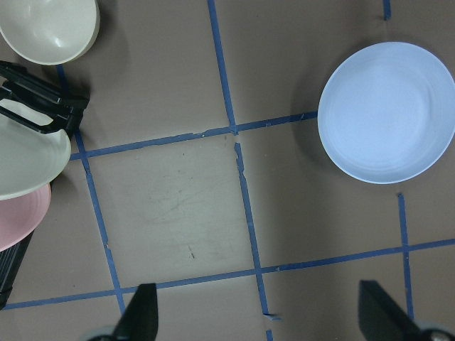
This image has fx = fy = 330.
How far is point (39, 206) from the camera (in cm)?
46.5
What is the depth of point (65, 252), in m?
0.55
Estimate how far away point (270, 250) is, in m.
0.54
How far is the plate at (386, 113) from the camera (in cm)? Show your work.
Actual size ≈ 19.9 cm
Edge pixels: (386, 42), (386, 183)
Apparent size = 183 - 42 = 141 px
Distance from the camera = focal length × actual size / apparent size = 330 × 19.9 / 141 = 46.6 cm
